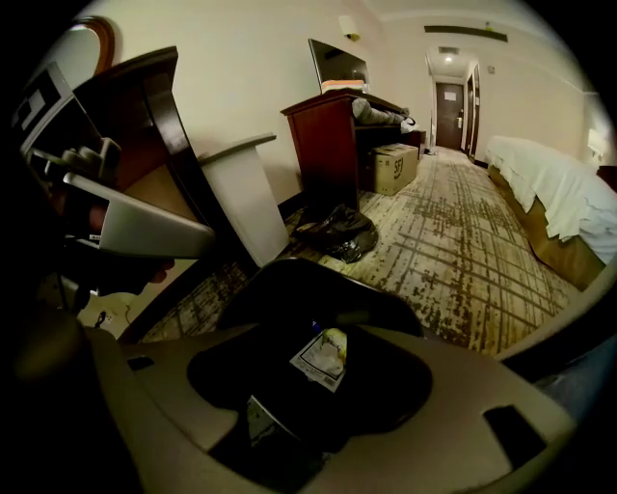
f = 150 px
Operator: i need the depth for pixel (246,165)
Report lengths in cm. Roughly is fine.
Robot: 47 centimetres from the camera.
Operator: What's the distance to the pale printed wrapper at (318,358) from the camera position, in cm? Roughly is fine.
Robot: Depth: 30 centimetres.
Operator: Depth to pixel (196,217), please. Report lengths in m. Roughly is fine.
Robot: Roughly 0.63 metres.
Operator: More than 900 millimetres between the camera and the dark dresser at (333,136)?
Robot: no
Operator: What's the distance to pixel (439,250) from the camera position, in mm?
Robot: Roughly 556 millimetres.
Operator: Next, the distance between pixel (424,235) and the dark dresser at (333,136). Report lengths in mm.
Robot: Close to 703 millimetres.
